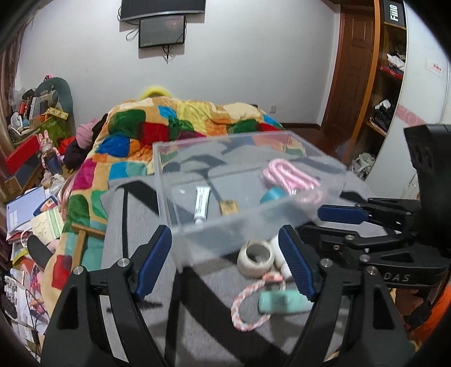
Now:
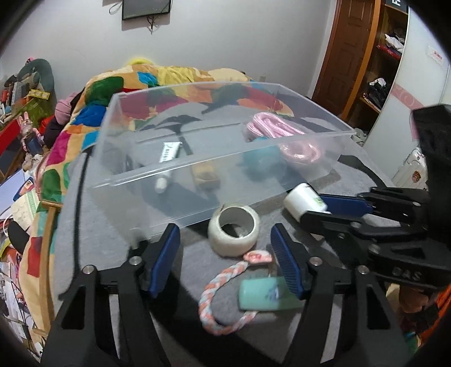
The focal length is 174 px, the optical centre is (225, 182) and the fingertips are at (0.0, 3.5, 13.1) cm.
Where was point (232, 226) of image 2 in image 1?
[254, 256]
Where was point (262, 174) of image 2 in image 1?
[277, 216]
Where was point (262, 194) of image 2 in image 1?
[275, 230]
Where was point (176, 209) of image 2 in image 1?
[212, 244]
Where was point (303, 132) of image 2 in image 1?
[310, 177]
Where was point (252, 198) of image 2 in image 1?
[268, 233]
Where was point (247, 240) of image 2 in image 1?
[265, 266]
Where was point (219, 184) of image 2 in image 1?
[243, 225]
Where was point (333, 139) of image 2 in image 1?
[335, 178]
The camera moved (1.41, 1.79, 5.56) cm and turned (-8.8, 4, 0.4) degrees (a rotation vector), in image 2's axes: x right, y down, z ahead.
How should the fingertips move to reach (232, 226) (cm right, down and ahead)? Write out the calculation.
Same point in image 1: (254, 256)
Lens distortion: small
Without the rotation = (254, 256) rotated by (8.8, -4, -0.4) degrees = (241, 226)
Shift in x = 241 − 232 = 9 px, too small to triangulate
Depth by eye ≈ 14.6 cm
Right of the camera = (x − centre x) × depth ÷ focal length = (232 − 225) × 14.6 ÷ 174 = 0.6 cm
Down from the camera = (y − centre y) × depth ÷ focal length = (226 − 182) × 14.6 ÷ 174 = 3.7 cm
From the fingertips = (right, down, depth) − fingertips = (0.6, 3.7, 14.6) − (0.0, 3.5, 13.1) = (0.6, 0.2, 1.5) cm
Between the fingers? maybe
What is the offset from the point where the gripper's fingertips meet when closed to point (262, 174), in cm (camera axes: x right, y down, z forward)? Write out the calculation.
Same point in image 1: (277, 216)
Lens distortion: too large to triangulate
Depth by eye ≈ 13.2 cm
Right of the camera = (x − centre x) × depth ÷ focal length = (262 − 225) × 13.2 ÷ 174 = 2.8 cm
Down from the camera = (y − centre y) × depth ÷ focal length = (174 − 182) × 13.2 ÷ 174 = -0.6 cm
From the fingertips = (right, down, depth) − fingertips = (2.8, -0.6, 13.2) − (0.0, 3.5, 13.1) = (2.8, -4.1, 0.1) cm
Between the fingers? no
